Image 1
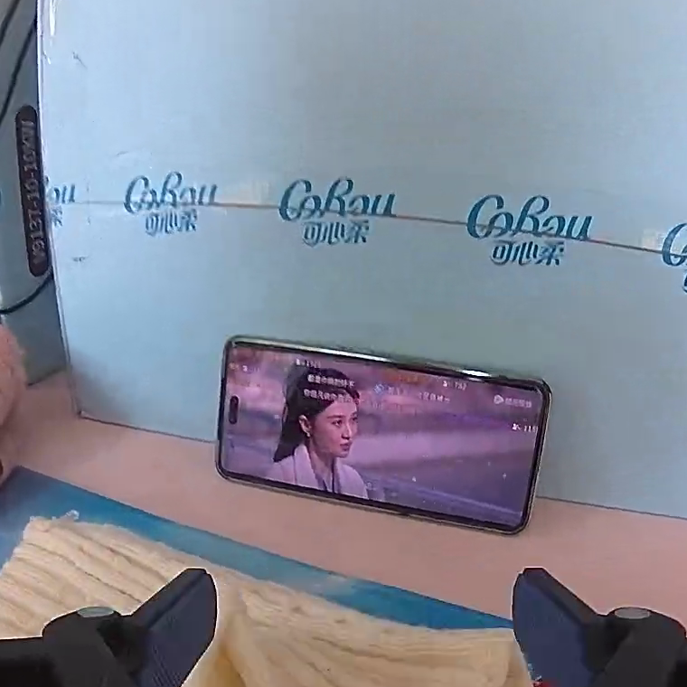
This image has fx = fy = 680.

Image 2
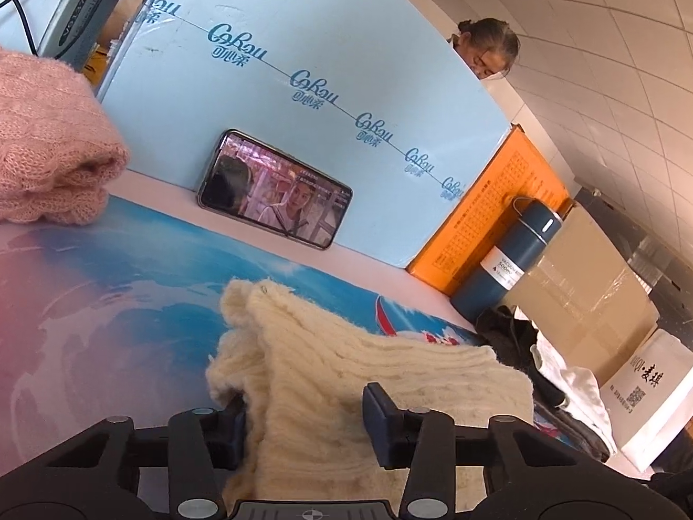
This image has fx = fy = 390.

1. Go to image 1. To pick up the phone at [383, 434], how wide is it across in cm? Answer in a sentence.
That'd be about 7.5 cm.
